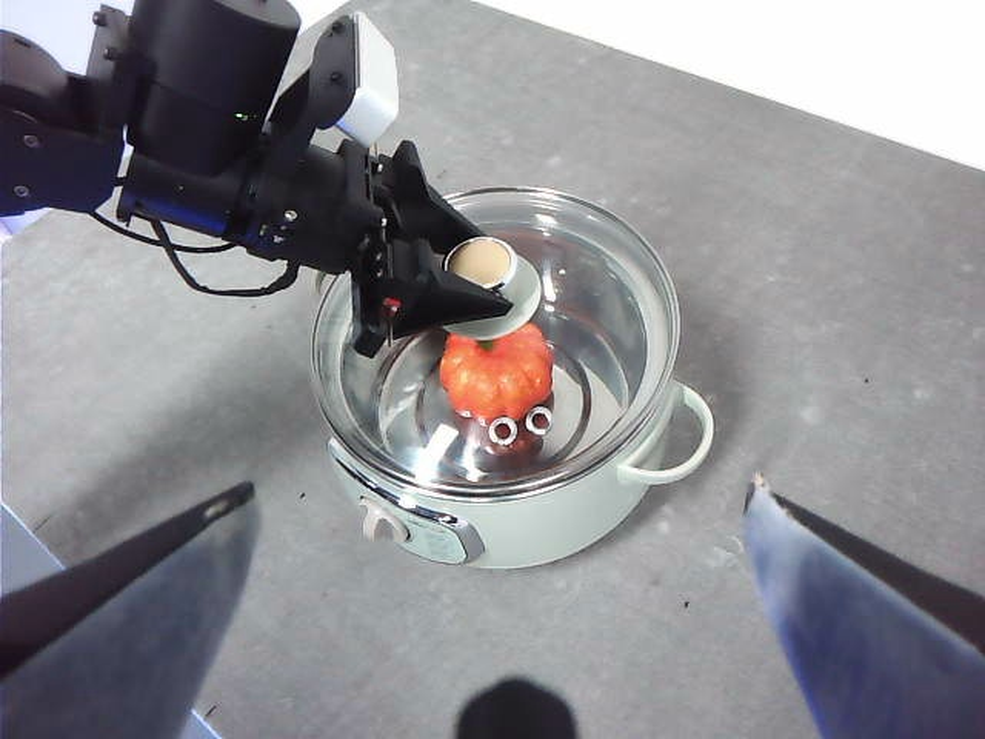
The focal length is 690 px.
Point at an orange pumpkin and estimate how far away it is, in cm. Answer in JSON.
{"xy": [494, 377], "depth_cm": 46.9}
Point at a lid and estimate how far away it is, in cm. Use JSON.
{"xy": [607, 314], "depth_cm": 51.7}
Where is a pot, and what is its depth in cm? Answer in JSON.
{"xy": [456, 499], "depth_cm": 39.6}
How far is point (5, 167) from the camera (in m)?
0.290
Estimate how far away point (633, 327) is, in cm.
48.5
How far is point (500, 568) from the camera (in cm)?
50.6
